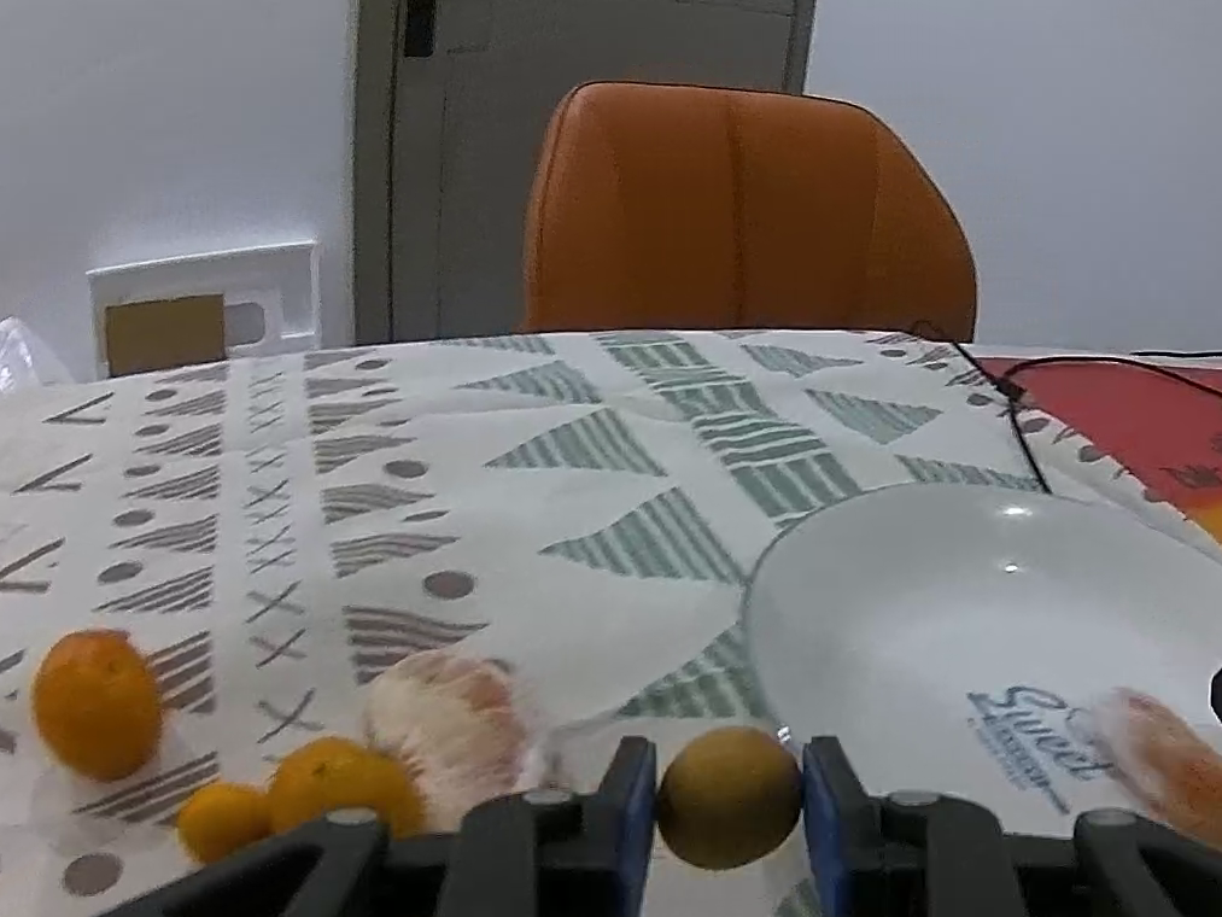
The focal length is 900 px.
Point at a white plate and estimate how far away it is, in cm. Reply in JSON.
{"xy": [947, 630], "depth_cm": 30.9}
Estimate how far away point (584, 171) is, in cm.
70.1
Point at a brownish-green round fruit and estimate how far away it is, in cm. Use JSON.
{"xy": [726, 804], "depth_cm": 12.8}
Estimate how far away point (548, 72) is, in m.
1.480
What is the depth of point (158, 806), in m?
0.203
